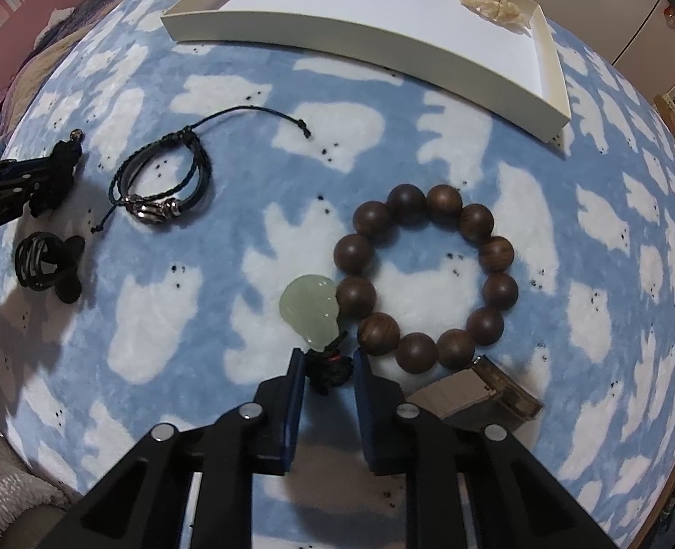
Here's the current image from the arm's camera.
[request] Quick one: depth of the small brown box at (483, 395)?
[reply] Around 9.9 centimetres.
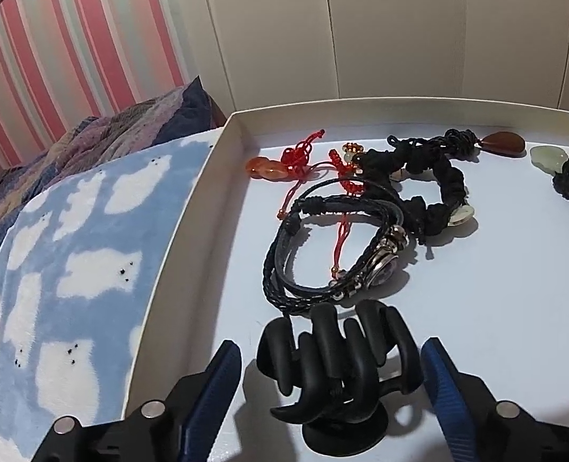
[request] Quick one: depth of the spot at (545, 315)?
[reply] Around 11.1 centimetres.
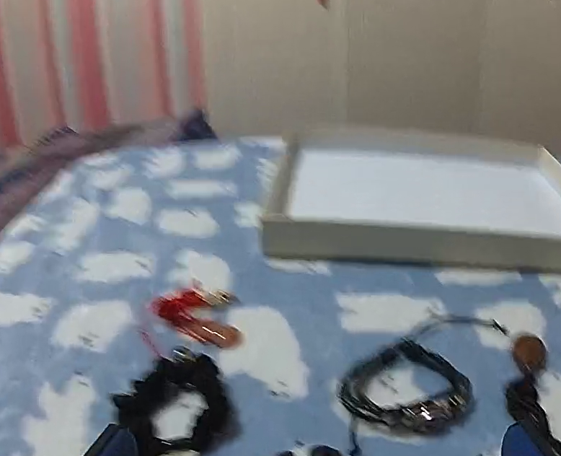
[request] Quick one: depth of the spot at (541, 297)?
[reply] Around 29.8 centimetres.
